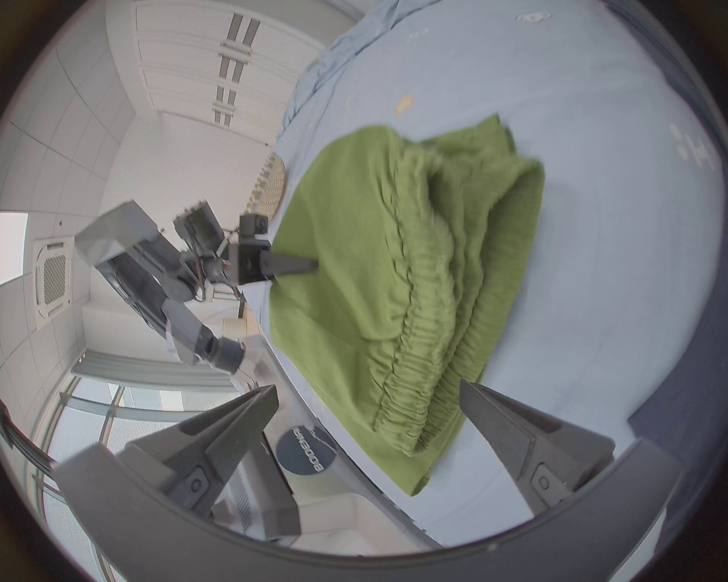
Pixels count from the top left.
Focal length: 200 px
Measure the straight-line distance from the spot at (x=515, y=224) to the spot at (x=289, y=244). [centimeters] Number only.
21.9

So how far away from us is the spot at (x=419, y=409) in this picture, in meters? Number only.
0.105

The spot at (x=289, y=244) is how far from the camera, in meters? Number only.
0.222

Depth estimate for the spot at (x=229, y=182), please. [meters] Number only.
2.175

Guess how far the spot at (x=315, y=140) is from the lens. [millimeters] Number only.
403

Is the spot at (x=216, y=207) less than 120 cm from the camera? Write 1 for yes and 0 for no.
0

